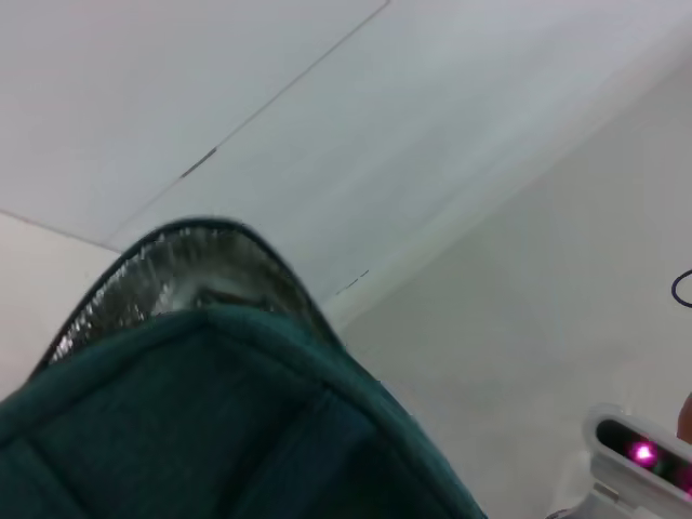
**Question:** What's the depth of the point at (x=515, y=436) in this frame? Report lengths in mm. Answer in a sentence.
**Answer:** It's about 1616 mm away.

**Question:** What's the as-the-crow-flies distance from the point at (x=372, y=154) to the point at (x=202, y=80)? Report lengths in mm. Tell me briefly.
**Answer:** Approximately 363 mm.

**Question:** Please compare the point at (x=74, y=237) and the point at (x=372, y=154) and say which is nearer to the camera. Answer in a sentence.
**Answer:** The point at (x=74, y=237) is closer.

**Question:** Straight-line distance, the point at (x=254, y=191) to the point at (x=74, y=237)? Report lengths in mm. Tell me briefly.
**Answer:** About 212 mm apart.

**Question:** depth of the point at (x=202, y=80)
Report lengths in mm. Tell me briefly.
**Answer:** Depth: 530 mm.

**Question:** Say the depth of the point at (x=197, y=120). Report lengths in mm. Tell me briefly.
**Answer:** Estimated at 570 mm.

